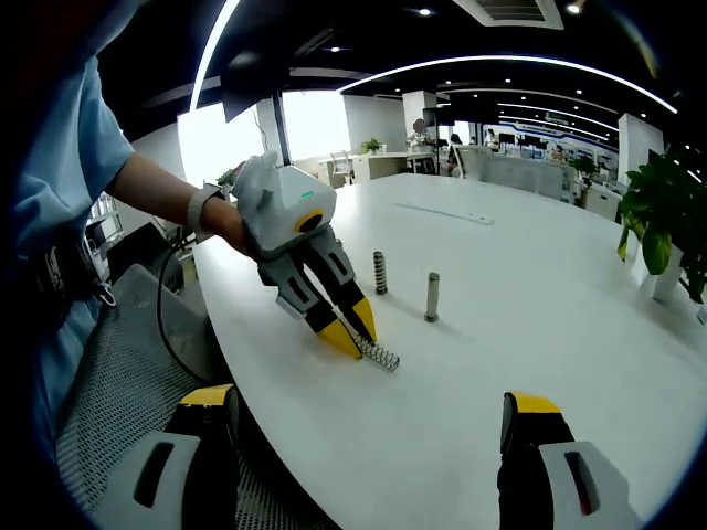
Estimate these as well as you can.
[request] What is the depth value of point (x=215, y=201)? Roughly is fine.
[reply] 20 centimeters
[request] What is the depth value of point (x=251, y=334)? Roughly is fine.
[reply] 28 centimeters
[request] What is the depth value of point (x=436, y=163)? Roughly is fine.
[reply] 306 centimeters
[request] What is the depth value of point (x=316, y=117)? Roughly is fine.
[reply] 377 centimeters
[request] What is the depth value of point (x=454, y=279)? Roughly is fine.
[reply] 32 centimeters
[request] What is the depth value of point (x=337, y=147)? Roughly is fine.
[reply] 426 centimeters
